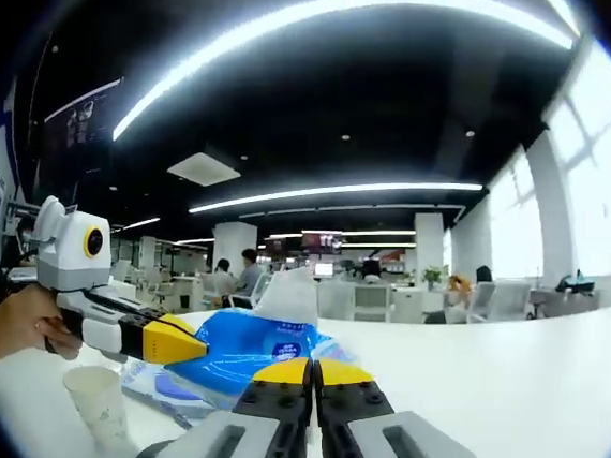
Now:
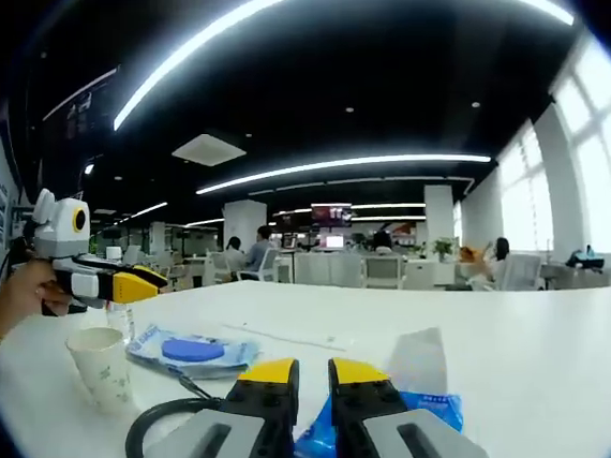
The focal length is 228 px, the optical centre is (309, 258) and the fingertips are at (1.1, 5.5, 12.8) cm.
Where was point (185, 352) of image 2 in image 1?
[178, 389]
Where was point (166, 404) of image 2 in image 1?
[163, 443]
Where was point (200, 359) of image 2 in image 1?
[193, 398]
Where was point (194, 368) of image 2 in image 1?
[188, 407]
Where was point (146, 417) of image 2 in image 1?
[144, 454]
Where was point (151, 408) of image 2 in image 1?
[148, 446]
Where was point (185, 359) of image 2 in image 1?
[179, 397]
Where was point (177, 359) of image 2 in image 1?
[170, 397]
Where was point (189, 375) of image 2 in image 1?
[182, 414]
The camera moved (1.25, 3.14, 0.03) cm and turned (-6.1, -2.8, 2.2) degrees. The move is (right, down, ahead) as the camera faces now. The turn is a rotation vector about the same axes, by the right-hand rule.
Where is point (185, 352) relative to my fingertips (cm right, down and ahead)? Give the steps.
Match in image 1: (178, 389)
Lens distortion: too large to triangulate
Depth by eye ≈ 27.7 cm
Right of the camera ≈ -18.1 cm
Down from the camera ≈ 13.8 cm
Offset = (right, down, depth) - fingertips = (-18.1, 13.8, 27.7) - (1.1, 5.5, 12.8) = (-19.2, 8.3, 14.9) cm
If I closed now, would that point be between the fingertips? no
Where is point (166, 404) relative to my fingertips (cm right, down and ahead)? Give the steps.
Match in image 1: (163, 443)
Lens distortion: too large to triangulate
Depth by eye ≈ 16.6 cm
Right of the camera ≈ -15.0 cm
Down from the camera ≈ 15.4 cm
Offset = (right, down, depth) - fingertips = (-15.0, 15.4, 16.6) - (1.1, 5.5, 12.8) = (-16.1, 9.9, 3.8) cm
If I closed now, would that point be between the fingertips? no
